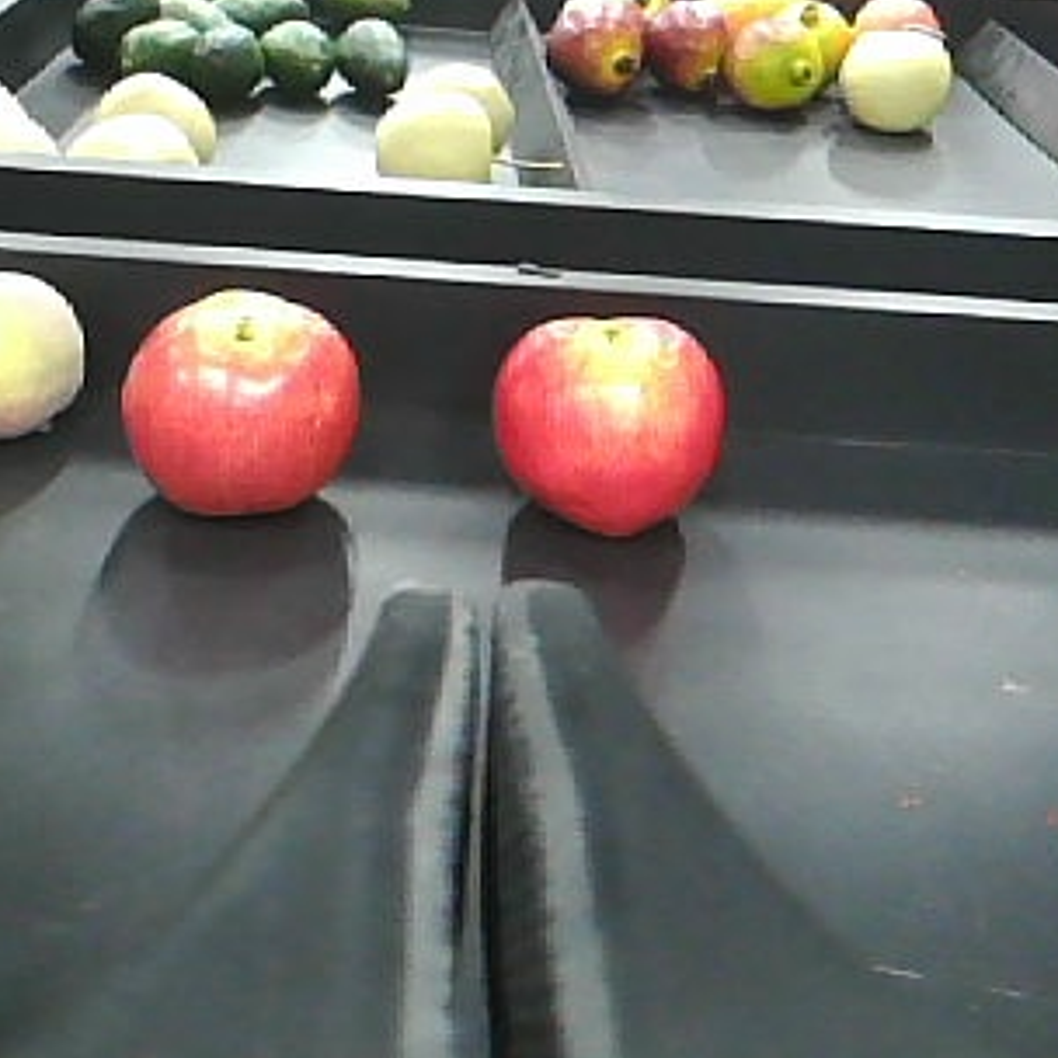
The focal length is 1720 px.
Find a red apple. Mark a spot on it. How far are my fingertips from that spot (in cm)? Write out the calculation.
Where the fingertips would meet: pixel (481, 718), depth ≈ 12.0 cm
Red apple: pixel (238, 391), depth ≈ 69.0 cm
Forward = object depth - fingertip depth = 69.0 - 12.0 = 57.0 cm
Right of the fingertips ≈ -9.7 cm
Down from the fingertips ≈ 1.1 cm
Distance = √(forward² + right² + down²) = √(57.0² + (-9.7)² + 1.1²) = 57.8 cm
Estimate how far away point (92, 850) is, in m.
0.529
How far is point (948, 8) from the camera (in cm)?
157.3
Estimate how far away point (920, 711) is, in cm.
62.4
